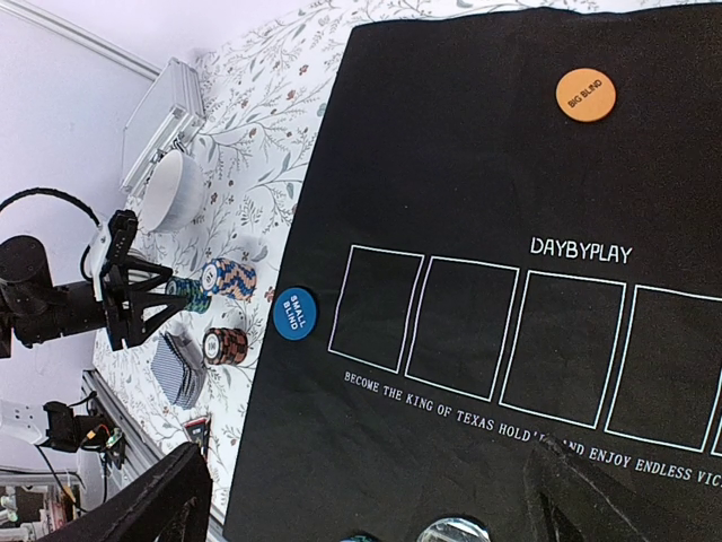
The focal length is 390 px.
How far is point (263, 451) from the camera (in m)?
0.350
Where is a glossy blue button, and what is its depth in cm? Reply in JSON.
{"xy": [295, 311], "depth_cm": 35.4}
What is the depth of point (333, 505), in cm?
29.6
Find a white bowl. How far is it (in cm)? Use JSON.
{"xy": [174, 192], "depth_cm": 44.5}
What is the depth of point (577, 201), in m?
0.237
